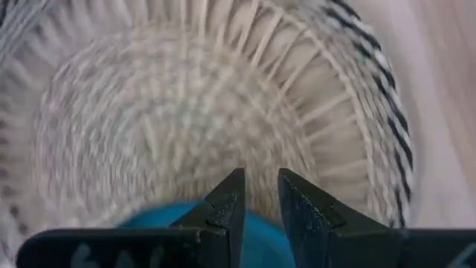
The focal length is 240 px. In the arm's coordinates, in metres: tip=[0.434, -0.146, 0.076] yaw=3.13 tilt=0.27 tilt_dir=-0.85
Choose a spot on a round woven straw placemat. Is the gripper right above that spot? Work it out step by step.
Round woven straw placemat: at (164, 92)
Spot straight below the gripper: (271, 148)
Offset right in the image ≈ -0.075 m
Offset up in the image ≈ 0.040 m
Image right, in the arm's axes = (cos(yaw), sin(yaw)) = (cos(3.13), sin(3.13)) = (-1.000, 0.012)
Image up, in the arm's axes = (-sin(yaw), cos(yaw)) = (-0.012, -1.000)
Move = offset right × image right + offset up × image up = -0.075 × (-1.000, 0.012) + 0.040 × (-0.012, -1.000) = (0.075, -0.041) m
Goal = tip + move = (0.434, -0.146) + (0.075, -0.041) = (0.509, -0.187) m
Length of the move = √(0.075² + (-0.041)²) = 0.085 m
Lined up (within 0.02 m)? 0.085 ≥ 0.02, so no
